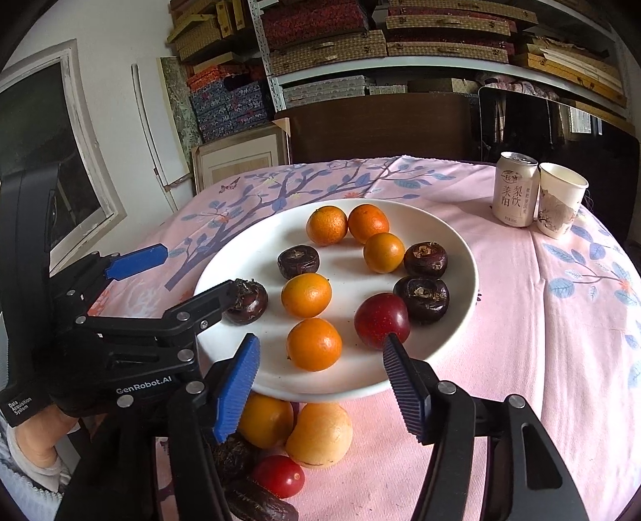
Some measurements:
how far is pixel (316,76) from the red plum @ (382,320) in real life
47in
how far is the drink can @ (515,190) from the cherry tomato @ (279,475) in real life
14in
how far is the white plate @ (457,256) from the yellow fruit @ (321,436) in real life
7in
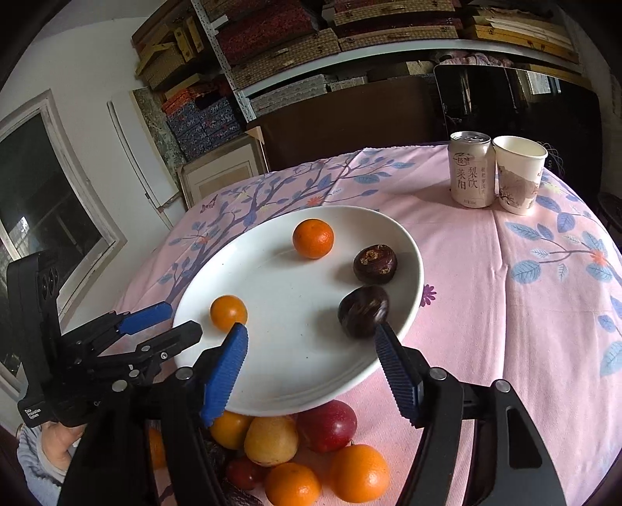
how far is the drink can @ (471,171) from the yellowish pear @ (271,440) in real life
13in
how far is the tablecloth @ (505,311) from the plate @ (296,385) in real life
7in
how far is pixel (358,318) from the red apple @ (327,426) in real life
3in
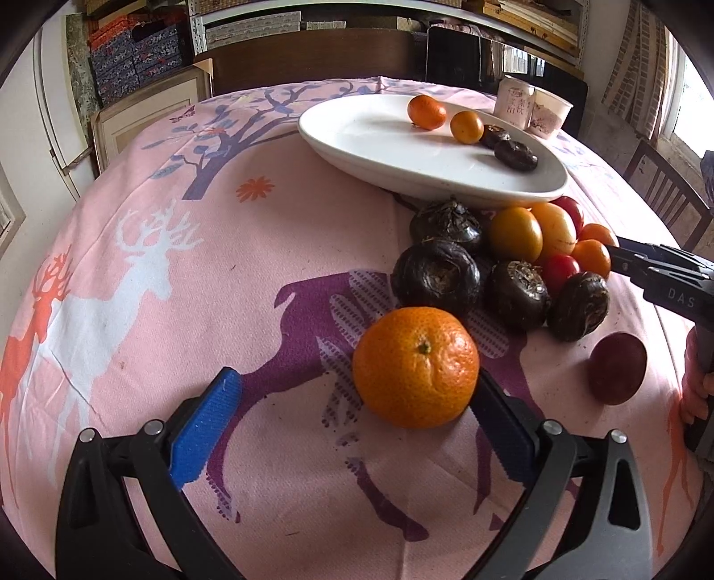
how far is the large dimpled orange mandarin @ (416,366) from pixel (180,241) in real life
7in
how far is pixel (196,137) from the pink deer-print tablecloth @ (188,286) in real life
11in
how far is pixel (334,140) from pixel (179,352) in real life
9in
